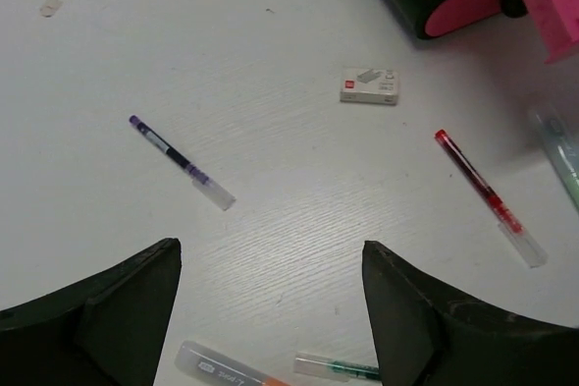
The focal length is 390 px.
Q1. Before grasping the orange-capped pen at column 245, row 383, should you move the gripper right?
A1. No

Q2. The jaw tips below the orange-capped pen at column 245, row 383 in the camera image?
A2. No

